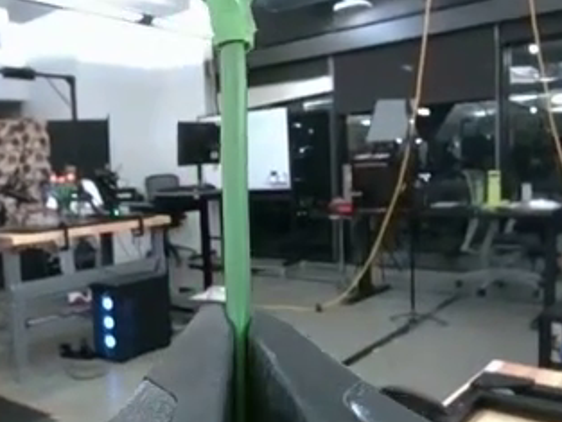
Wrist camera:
Q1. Say the depth of point [36, 273]. (Unit: meters)
A1. 3.43 m

Q2. Depth check: is point [331, 175] in front of point [275, 417] from the camera's point of view?
A2. no

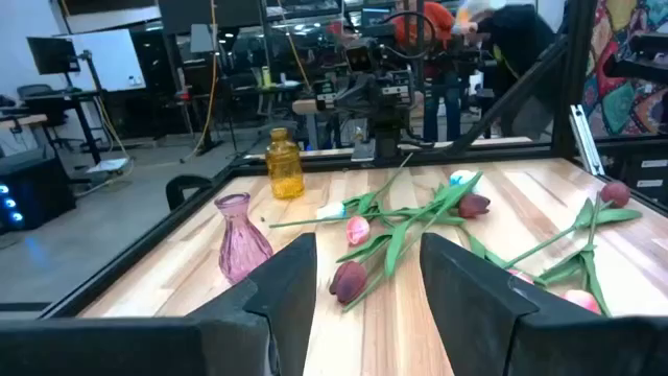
Q3. Say the depth of point [70, 216]. (Unit: meters)
A3. 2.98 m

Q4. Depth check: is point [635, 130] in front of point [573, 210] from the camera's point of view?
A4. no

